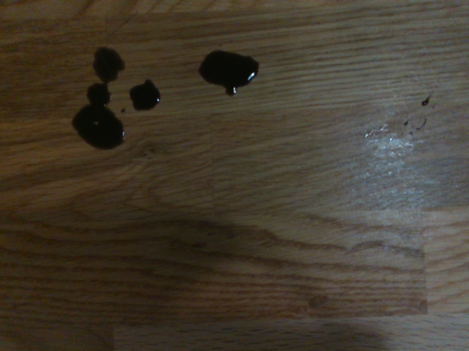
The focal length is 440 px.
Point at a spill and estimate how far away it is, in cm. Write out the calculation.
Position in the image: (231, 71)
Endpoints: (207, 55), (249, 82)
Size in pixels = √((249 − 207)² + (82 − 55)²) = 50 px
Real size ≈ 2.3 cm
Depth = focal length × real size ÷ size in pixels = 440 × 2.3 ÷ 50 = 20.2 cm
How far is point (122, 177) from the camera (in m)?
0.205
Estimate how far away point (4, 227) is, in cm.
20.4
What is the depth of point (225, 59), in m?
0.206
